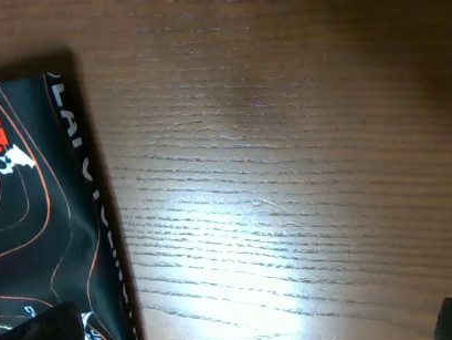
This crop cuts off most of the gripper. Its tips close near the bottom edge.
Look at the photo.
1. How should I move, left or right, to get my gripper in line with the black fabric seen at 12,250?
Left.
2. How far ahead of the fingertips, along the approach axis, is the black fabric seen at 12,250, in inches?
Approx. 3.6 inches.
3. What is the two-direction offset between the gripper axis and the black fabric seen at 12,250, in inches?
5.2 inches left, then 1.4 inches down.
